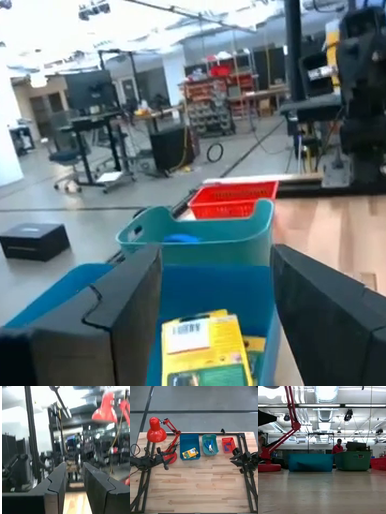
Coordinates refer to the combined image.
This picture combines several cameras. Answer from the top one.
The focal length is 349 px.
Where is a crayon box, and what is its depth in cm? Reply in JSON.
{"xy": [203, 348], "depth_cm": 30.0}
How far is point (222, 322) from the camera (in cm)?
33.1
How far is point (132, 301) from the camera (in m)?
0.072
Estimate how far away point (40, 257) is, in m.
2.766
